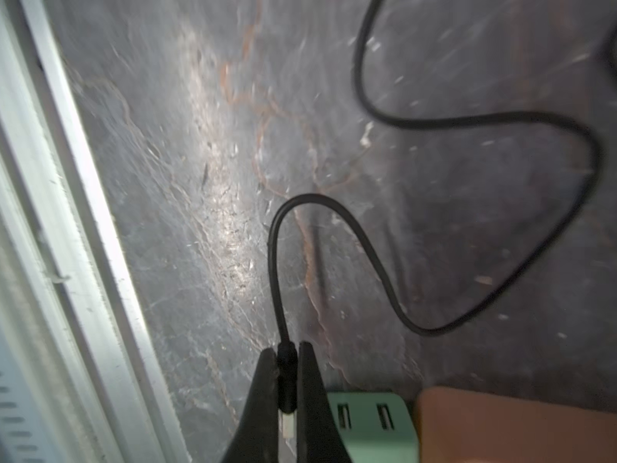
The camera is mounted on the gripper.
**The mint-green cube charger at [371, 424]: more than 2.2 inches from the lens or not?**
Yes.

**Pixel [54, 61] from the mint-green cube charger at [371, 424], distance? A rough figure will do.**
8 inches.

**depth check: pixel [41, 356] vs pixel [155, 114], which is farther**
Pixel [41, 356].

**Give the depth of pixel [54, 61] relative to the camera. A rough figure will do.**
4 inches.

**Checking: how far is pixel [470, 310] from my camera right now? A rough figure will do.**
5 inches.

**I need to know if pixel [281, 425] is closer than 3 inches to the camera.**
No.

